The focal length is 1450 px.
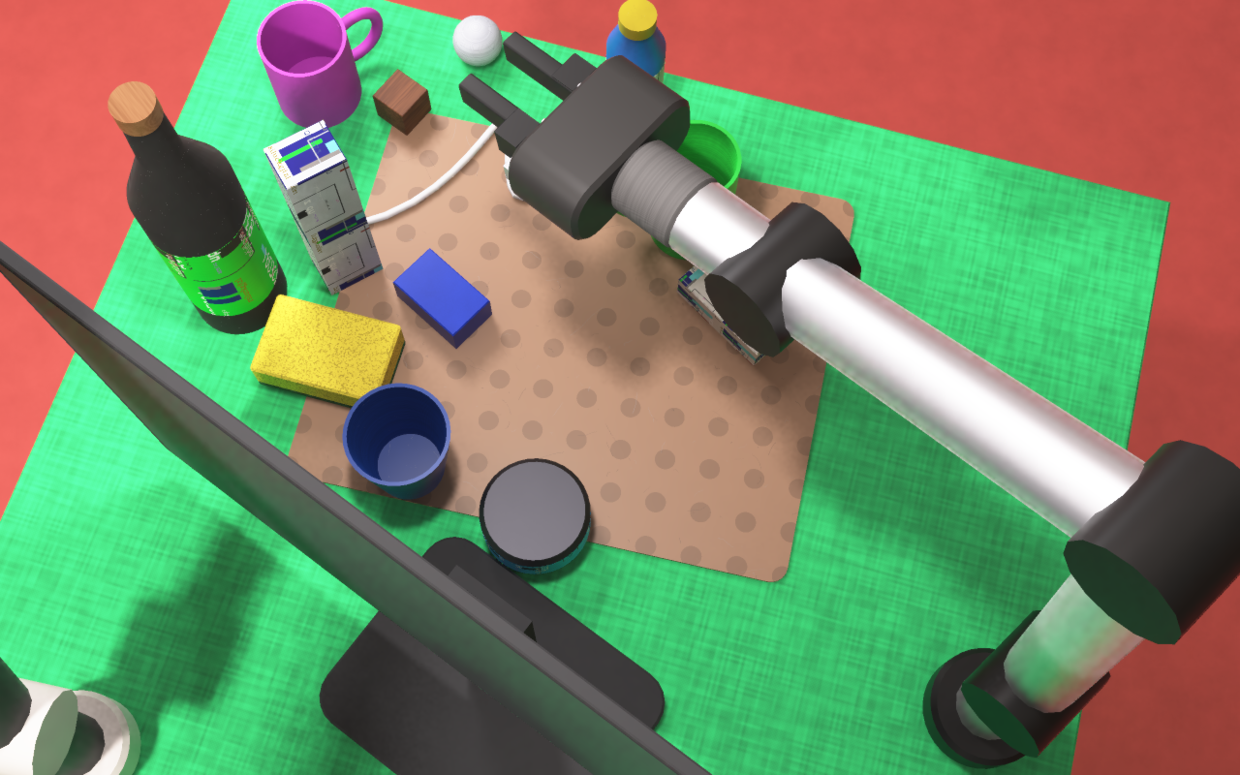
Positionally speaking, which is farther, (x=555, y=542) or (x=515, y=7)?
(x=515, y=7)

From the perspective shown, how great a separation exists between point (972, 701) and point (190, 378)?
65.3 centimetres

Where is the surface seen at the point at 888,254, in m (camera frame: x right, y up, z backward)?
(0.226, 0.112, -1.218)

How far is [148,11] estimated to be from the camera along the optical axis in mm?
2228

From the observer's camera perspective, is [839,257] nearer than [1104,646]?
No

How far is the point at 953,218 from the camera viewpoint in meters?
1.231

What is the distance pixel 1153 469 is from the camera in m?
0.672

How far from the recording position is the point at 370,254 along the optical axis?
1.168m

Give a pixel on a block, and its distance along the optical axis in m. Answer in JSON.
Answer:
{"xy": [443, 297], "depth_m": 1.163}

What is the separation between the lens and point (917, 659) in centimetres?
110.5

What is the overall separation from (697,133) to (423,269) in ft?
0.802

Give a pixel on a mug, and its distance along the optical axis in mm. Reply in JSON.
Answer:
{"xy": [310, 48], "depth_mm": 1255}

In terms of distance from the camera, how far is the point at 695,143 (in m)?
1.156

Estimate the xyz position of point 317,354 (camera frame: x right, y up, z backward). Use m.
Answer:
(-0.238, 0.026, -1.140)

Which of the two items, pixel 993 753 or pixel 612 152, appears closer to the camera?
pixel 612 152

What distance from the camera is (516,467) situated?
111.2cm

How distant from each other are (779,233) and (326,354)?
43.2 centimetres

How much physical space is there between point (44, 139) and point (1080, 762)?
1.705 m

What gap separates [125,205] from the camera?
83.35 inches
